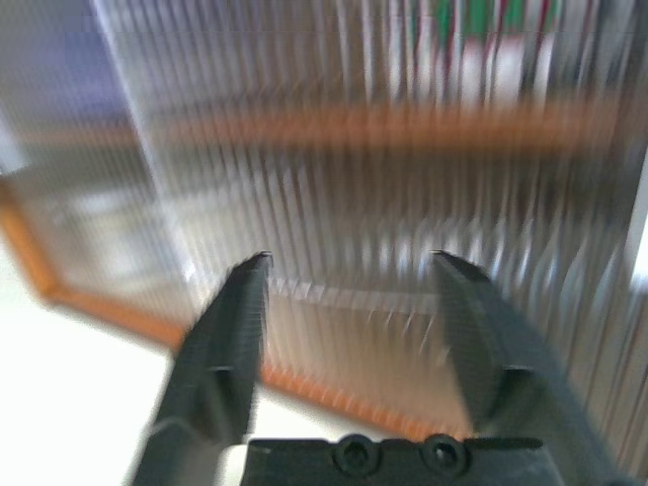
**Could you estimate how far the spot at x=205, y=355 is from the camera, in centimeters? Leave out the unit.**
7.3

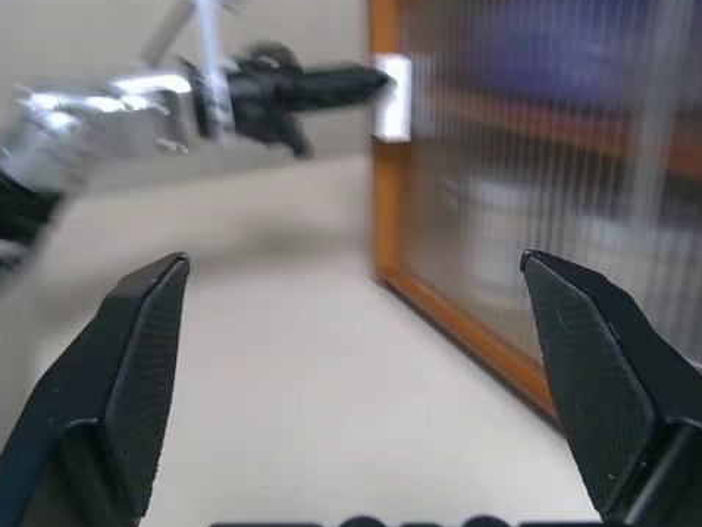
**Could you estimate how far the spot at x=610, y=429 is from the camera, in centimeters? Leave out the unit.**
8.0

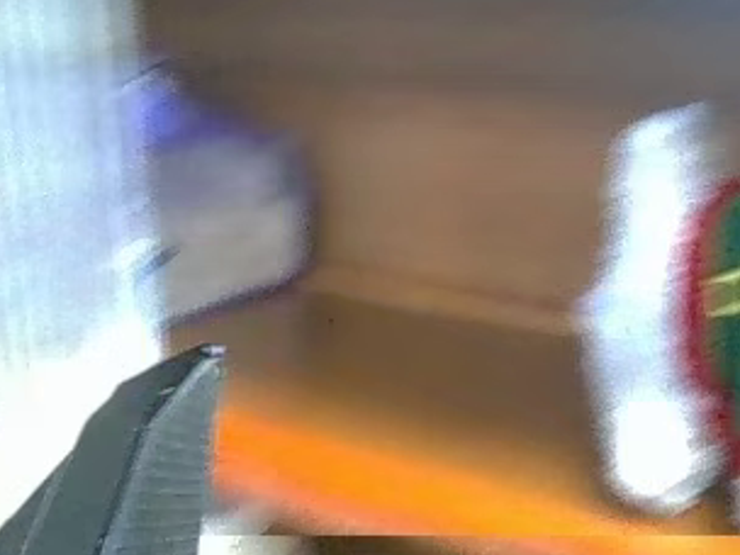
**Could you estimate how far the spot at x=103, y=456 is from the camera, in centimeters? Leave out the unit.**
8.7

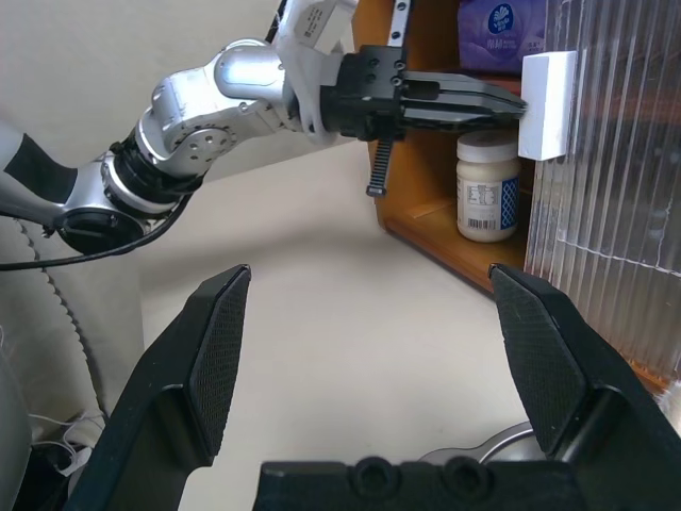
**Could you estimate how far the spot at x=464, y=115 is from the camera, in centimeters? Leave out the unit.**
24.1

